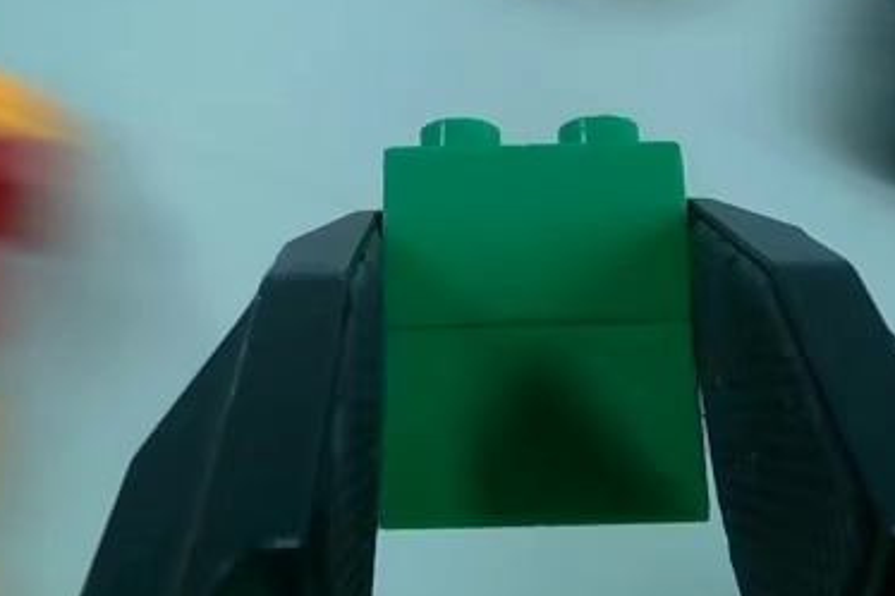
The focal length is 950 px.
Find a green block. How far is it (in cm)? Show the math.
Location: (515, 427)
Edges: (540, 329), (544, 523)
Span in the image = √((544 − 540)² + (523 − 329)²) = 194 px
Physical span ≈ 1.9 cm
Depth = focal length × physical span / span in the image = 950 × 1.9 / 194 = 9.3 cm
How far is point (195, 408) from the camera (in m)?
0.067
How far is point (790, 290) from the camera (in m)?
0.072
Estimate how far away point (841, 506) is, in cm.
6.0
